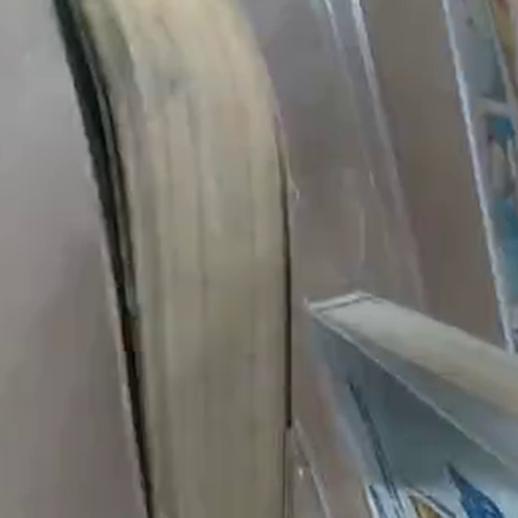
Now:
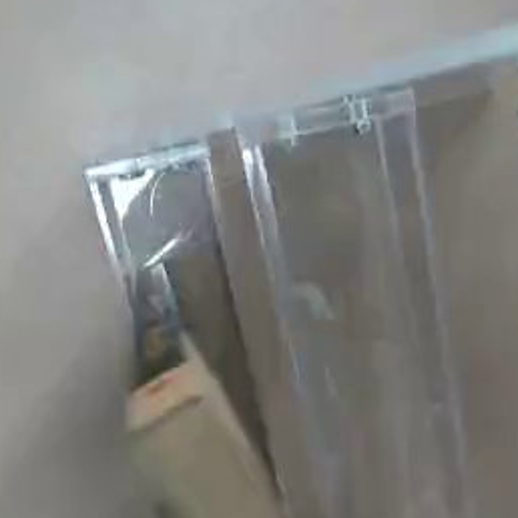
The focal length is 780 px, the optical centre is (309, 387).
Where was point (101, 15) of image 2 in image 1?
out of view
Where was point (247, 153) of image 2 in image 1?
out of view
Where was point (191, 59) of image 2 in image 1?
out of view
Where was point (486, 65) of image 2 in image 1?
out of view
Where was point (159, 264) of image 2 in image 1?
hidden
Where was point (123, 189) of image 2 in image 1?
out of view
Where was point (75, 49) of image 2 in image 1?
out of view
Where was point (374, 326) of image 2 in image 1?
[323, 123]
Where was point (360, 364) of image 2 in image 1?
[313, 161]
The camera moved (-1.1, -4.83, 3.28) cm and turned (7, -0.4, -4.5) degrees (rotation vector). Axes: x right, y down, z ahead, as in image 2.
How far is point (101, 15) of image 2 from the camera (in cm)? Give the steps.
Match in image 1: out of view, so can't triangulate
Depth by eye ≈ 28.1 cm
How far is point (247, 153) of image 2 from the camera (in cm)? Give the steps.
Match in image 1: out of view, so can't triangulate
Depth by eye ≈ 30.1 cm
